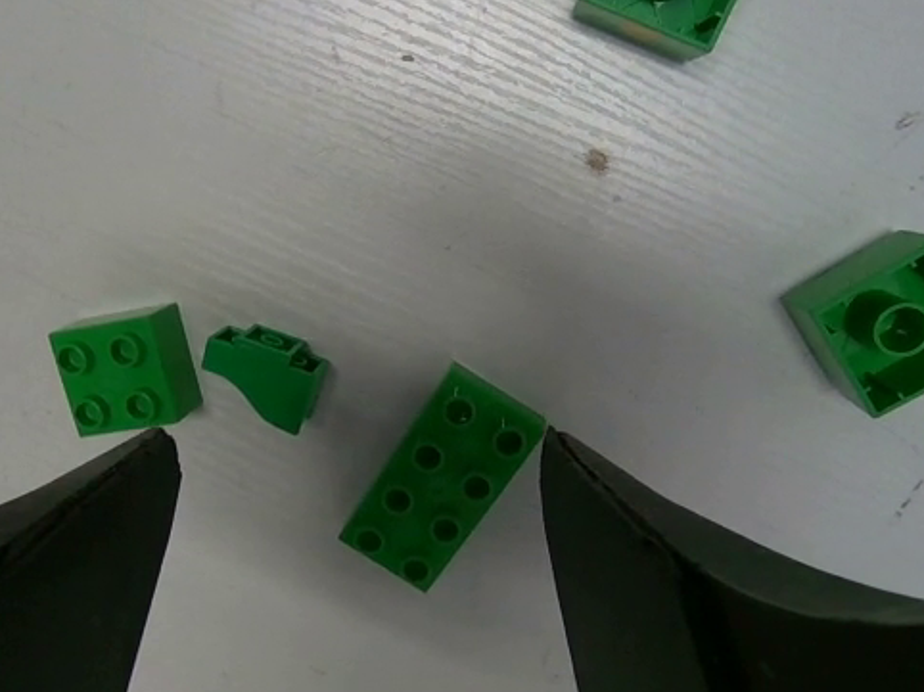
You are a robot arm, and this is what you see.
Checking alignment with the green fragment at pixel column 472, row 438: does the arm go left or right? Tell me briefly.

Right, no doubt.

how far from the square green brick at pixel column 123, row 363 are the gripper tips right now
Tell me briefly.

I estimate 89mm.

How much reach is still needed along the approach axis to get level with the green fragment at pixel column 472, row 438? Tell me briefly.

It's 35mm.

